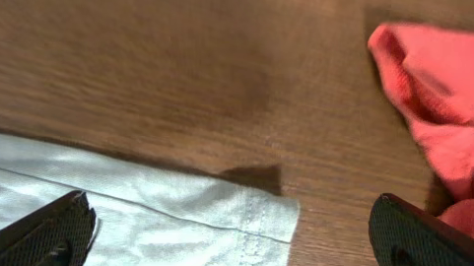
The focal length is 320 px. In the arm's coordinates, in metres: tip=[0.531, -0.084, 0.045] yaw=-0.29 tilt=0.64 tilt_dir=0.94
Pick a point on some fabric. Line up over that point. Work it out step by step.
Fabric: at (184, 221)
Spot straight below the gripper: (204, 188)
Gap right in the picture ≈ -0.008 m
Gap up in the picture ≈ -0.014 m
Picture right, in the arm's axes = (cos(yaw), sin(yaw)) = (cos(-0.29), sin(-0.29)) = (0.958, -0.286)
Picture up, in the arm's axes = (-sin(yaw), cos(yaw)) = (0.286, 0.958)
Move = gap right · picture right + gap up · picture up = -0.008 · (0.958, -0.286) + (-0.014) · (0.286, 0.958) = (-0.012, -0.011) m
Goal = tip + move = (0.531, -0.084) + (-0.012, -0.011) = (0.519, -0.095) m
Length of the move = √((-0.012)² + (-0.011)²) = 0.016 m
Lined up already (within 0.02 m)? 0.016 < 0.02, so yes
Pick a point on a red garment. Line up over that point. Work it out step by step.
Red garment: at (464, 78)
Spot straight below the gripper: (204, 188)
Gap right in the picture ≈ 0.142 m
Gap up in the picture ≈ 0.055 m
Picture right, in the arm's axes = (cos(yaw), sin(yaw)) = (cos(-0.29), sin(-0.29)) = (0.958, -0.286)
Picture up, in the arm's axes = (-sin(yaw), cos(yaw)) = (0.286, 0.958)
Move = gap right · picture right + gap up · picture up = 0.142 · (0.958, -0.286) + 0.055 · (0.286, 0.958) = (0.152, 0.012) m
Goal = tip + move = (0.531, -0.084) + (0.152, 0.012) = (0.683, -0.072) m
Length of the move = √(0.152² + 0.012²) = 0.152 m
Lined up already (within 0.02 m)? 0.152 ≥ 0.02, so no
